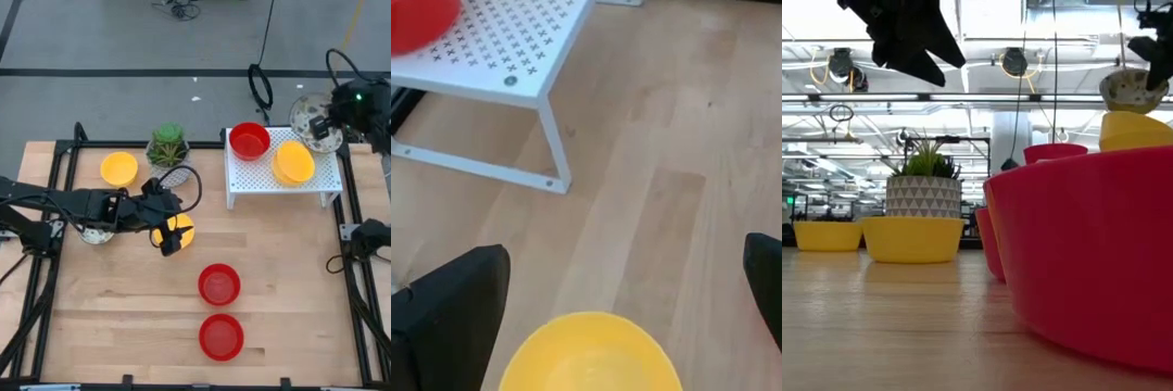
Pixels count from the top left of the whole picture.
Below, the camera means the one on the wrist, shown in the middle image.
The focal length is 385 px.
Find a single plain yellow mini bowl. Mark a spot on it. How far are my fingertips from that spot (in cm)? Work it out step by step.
Where the fingertips would meet: at (623, 249), depth ≈ 11.0 cm
Single plain yellow mini bowl: at (584, 352), depth ≈ 28.2 cm
Forward = object depth - fingertip depth = 28.2 - 11.0 = 17.2 cm
Right of the fingertips ≈ -1.3 cm
Down from the fingertips ≈ 10.7 cm
Straight-line distance = sqrt(forward^2 + right^2 + down^2) = sqrt(17.2^2 + (-1.3)^2 + 10.7^2) = 20.3 cm
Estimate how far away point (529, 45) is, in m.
0.28
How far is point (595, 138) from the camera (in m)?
0.40
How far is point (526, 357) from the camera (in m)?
0.26
